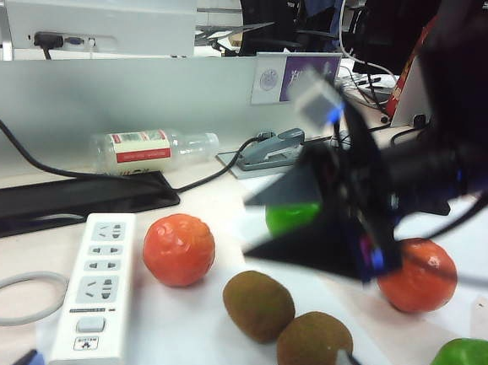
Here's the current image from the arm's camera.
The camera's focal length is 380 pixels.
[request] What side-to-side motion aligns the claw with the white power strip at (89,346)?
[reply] Around 9.8 cm to the left.
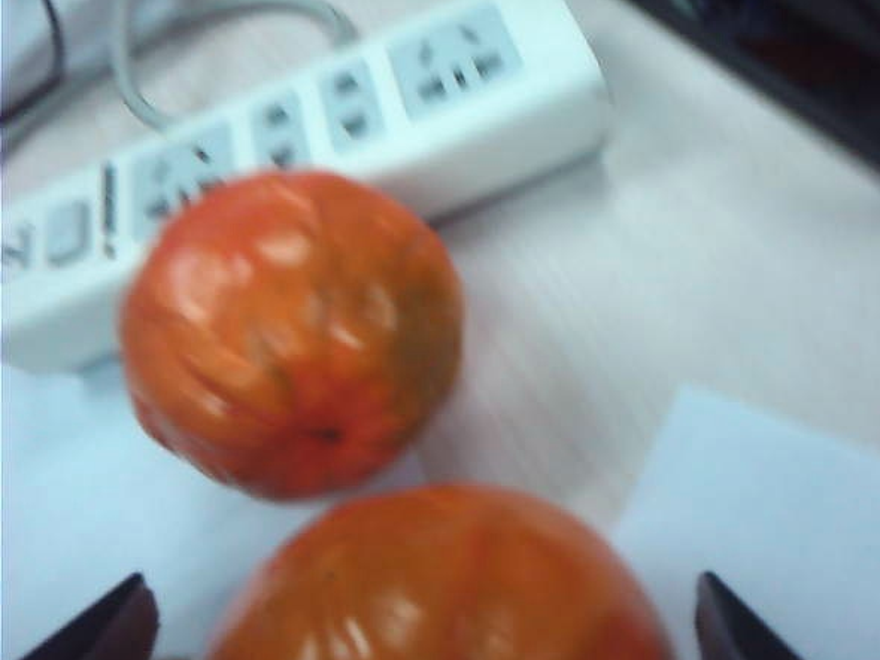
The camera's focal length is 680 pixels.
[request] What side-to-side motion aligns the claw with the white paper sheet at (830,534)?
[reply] Around 8.1 cm to the right.
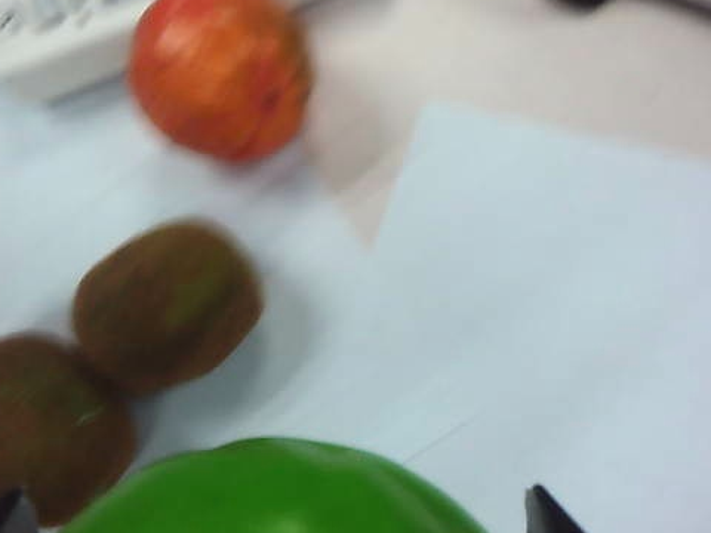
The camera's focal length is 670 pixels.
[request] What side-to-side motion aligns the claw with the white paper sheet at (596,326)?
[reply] Around 10.6 cm to the right.
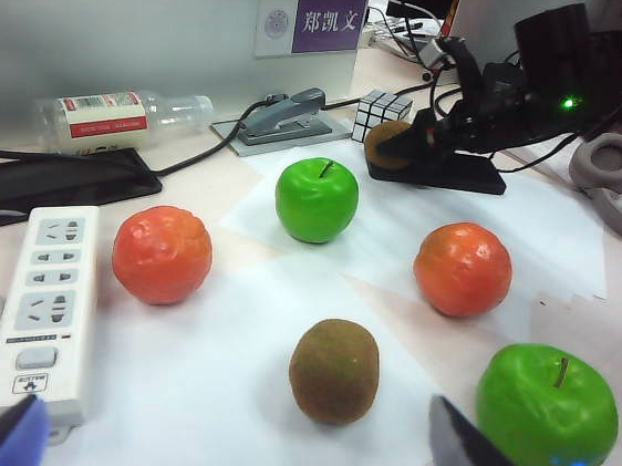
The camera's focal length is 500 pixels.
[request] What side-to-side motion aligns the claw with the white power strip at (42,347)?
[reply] Around 14.2 cm to the left.
